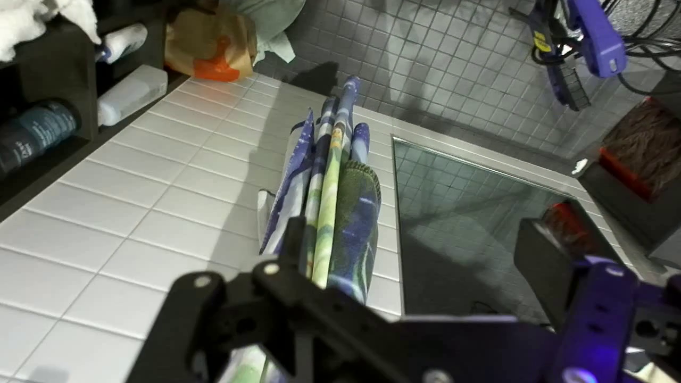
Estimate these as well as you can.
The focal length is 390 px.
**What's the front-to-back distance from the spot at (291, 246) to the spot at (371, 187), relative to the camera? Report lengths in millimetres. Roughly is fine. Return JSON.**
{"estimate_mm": 506}

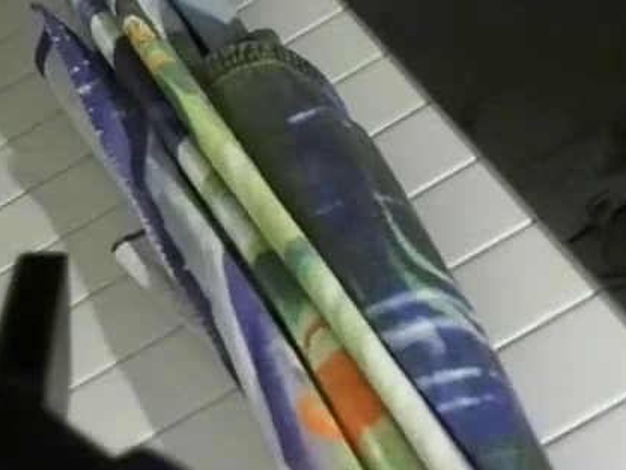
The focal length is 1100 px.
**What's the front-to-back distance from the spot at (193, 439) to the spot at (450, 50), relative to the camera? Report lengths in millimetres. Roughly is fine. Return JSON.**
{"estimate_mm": 1202}

